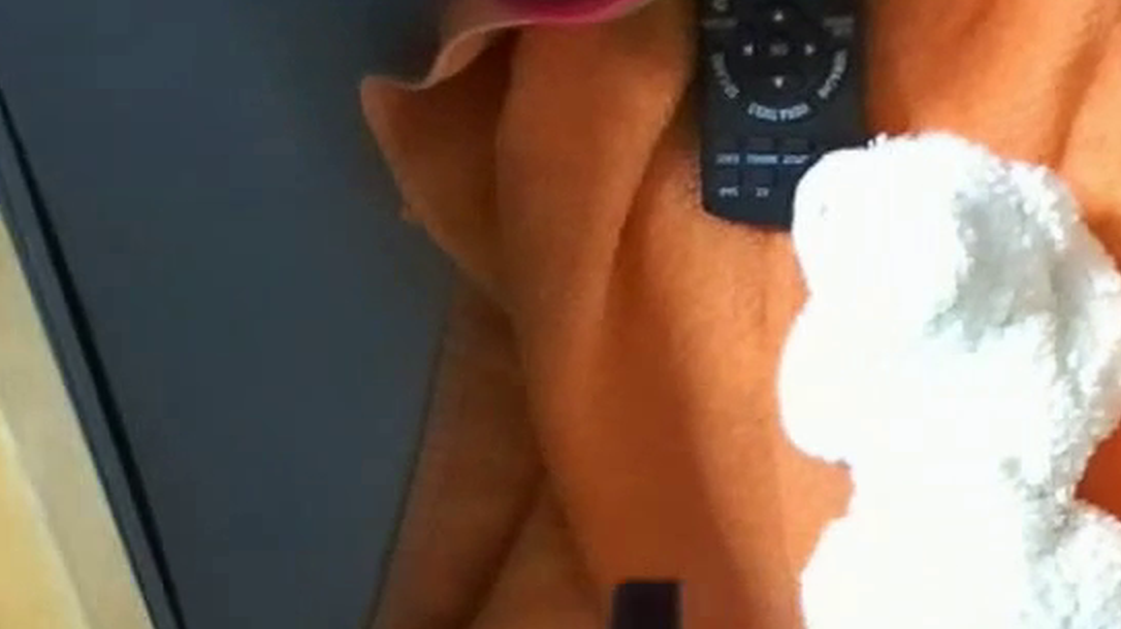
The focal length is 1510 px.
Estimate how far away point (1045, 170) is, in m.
0.41
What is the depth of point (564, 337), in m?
0.46
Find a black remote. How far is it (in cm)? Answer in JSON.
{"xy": [783, 69], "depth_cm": 41.6}
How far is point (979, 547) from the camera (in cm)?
39.7
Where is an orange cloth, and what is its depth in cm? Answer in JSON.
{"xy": [659, 440], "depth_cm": 46.1}
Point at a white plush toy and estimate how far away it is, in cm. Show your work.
Pixel: (969, 440)
Opposite edges: (799, 450), (1120, 419)
Size in the image = √((1120 - 799)² + (450 - 419)²) = 322 px
Actual size ≈ 8.8 cm
Depth = focal length · actual size / size in the image = 1510 · 8.8 / 322 = 41.3 cm
